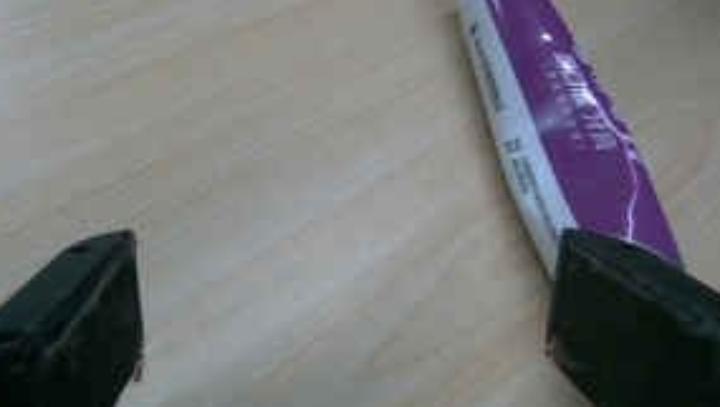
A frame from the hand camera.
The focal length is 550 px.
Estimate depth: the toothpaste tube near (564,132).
16.8 centimeters

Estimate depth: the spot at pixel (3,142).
14.6 centimeters

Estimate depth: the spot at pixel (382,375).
13.4 centimeters

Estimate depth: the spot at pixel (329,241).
15.3 centimeters

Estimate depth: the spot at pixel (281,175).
16.2 centimeters

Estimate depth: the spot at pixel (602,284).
8.4 centimeters

